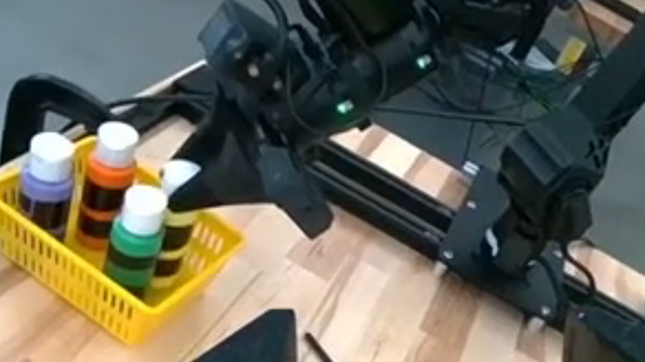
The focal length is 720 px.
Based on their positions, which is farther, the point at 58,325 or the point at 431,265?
the point at 431,265

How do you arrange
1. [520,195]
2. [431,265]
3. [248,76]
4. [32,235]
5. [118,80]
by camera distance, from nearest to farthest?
1. [248,76]
2. [32,235]
3. [520,195]
4. [431,265]
5. [118,80]

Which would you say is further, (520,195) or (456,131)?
(456,131)

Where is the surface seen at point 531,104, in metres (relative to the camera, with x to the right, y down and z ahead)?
(0.845, -0.307, 2.847)

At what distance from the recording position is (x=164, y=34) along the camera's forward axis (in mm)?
2708

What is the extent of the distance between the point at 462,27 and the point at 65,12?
93.94 inches

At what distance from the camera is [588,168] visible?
604mm

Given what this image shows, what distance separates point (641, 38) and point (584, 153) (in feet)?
0.344

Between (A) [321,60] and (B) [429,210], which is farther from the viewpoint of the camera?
(B) [429,210]

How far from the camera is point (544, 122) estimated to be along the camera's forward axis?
0.624m

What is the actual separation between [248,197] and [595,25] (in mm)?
1522

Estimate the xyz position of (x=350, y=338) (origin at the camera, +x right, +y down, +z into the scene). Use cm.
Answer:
(2.4, 12.9, 58.1)

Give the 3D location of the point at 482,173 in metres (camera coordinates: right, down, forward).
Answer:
(0.189, -0.009, 0.831)

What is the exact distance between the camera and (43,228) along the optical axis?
50.5 cm

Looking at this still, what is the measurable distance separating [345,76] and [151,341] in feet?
0.763

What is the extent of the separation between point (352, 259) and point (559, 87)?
2.570m

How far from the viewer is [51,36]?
2.429 metres

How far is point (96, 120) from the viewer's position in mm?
646

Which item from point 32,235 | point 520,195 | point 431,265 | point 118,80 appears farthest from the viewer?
point 118,80

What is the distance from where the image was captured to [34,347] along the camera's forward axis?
0.478 m

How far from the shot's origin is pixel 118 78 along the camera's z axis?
7.741ft

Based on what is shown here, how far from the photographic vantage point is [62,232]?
519mm

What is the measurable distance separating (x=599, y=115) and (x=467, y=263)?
187 millimetres
